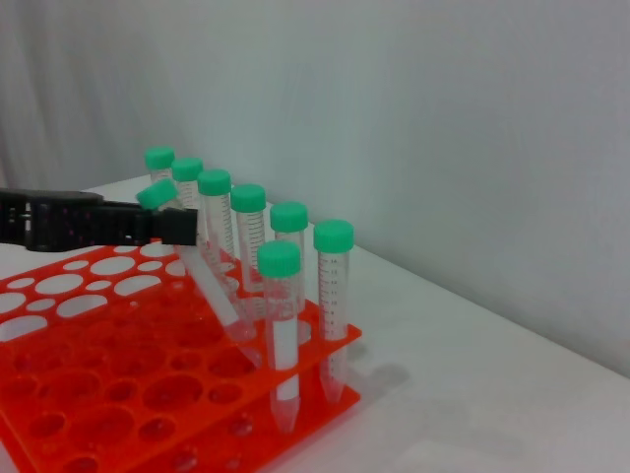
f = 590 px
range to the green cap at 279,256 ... 28.0 cm
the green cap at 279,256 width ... 2.0 cm
